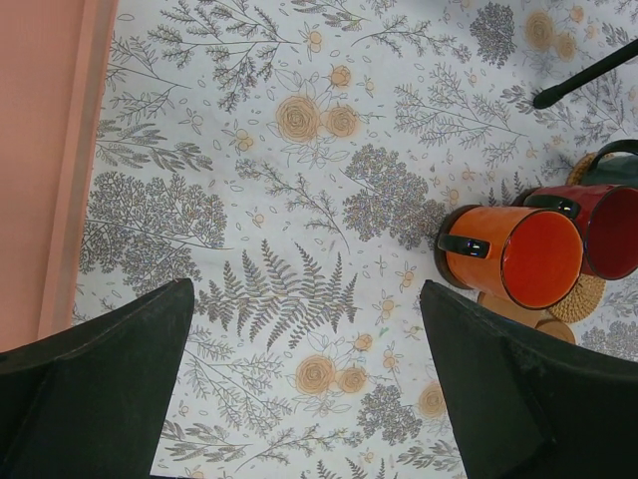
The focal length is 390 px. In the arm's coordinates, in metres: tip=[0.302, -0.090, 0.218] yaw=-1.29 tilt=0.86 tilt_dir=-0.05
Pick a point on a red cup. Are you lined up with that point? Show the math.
Red cup: at (612, 209)
Spot straight below the gripper: (228, 246)
Error right in the image: about 0.366 m
Error up in the image: about 0.035 m
Image right, in the arm's axes = (cos(yaw), sin(yaw)) = (cos(-1.29), sin(-1.29)) = (0.277, -0.961)
Image up, in the arm's axes = (-sin(yaw), cos(yaw)) = (0.961, 0.277)
Move = error right * image right + error up * image up = 0.366 * (0.277, -0.961) + 0.035 * (0.961, 0.277) = (0.135, -0.342) m
New position = tip + move = (0.302, -0.090) + (0.135, -0.342) = (0.437, -0.432) m
Length of the move = sqrt(0.135^2 + (-0.342)^2) = 0.368 m
Lined up (within 0.02 m)? 0.368 >= 0.02, so no
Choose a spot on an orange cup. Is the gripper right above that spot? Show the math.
Orange cup: at (519, 254)
Spot straight below the gripper: (228, 246)
Error right in the image: about 0.288 m
Error up in the image: about -0.012 m
Image right, in the arm's axes = (cos(yaw), sin(yaw)) = (cos(-1.29), sin(-1.29)) = (0.277, -0.961)
Image up, in the arm's axes = (-sin(yaw), cos(yaw)) = (0.961, 0.277)
Move = error right * image right + error up * image up = 0.288 * (0.277, -0.961) + (-0.012) * (0.961, 0.277) = (0.068, -0.280) m
New position = tip + move = (0.302, -0.090) + (0.068, -0.280) = (0.370, -0.370) m
Length of the move = sqrt(0.068^2 + (-0.280)^2) = 0.288 m
Lined up (within 0.02 m)? 0.288 >= 0.02, so no
